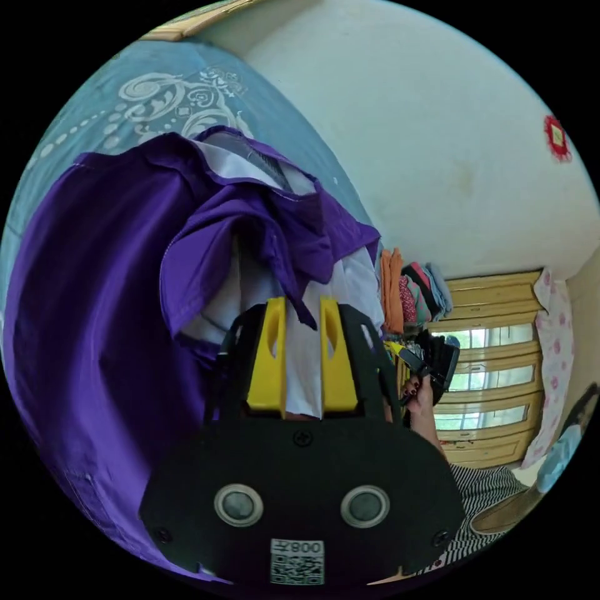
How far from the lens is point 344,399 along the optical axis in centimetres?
6.3

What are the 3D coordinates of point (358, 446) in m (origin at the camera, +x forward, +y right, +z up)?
(0.043, 0.018, -0.045)

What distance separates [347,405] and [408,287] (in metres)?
1.40

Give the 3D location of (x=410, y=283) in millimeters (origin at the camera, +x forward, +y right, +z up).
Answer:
(1194, 839, 169)

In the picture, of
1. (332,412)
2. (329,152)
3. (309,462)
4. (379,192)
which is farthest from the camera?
(379,192)

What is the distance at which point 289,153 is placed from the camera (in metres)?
0.31

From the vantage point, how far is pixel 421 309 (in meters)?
1.16

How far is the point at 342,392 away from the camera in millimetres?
66

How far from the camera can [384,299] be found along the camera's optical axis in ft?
2.77

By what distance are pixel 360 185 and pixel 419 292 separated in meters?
0.93

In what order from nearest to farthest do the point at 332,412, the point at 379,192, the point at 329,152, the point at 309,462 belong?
the point at 309,462 < the point at 332,412 < the point at 329,152 < the point at 379,192

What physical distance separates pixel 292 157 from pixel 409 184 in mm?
632

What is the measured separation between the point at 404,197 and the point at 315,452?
3.306 ft

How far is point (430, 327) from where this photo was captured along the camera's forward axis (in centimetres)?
140.8

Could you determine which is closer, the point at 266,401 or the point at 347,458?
the point at 347,458

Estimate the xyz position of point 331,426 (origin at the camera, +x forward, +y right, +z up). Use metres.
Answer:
(0.049, 0.010, -0.040)

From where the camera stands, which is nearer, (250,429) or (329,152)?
(250,429)

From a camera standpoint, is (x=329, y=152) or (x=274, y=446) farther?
(x=329, y=152)

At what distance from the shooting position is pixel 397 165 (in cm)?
52.8

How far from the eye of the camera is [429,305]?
3.794ft

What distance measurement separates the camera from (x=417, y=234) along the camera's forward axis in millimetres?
928

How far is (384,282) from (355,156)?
0.62 m

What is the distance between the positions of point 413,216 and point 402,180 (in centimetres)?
27.4
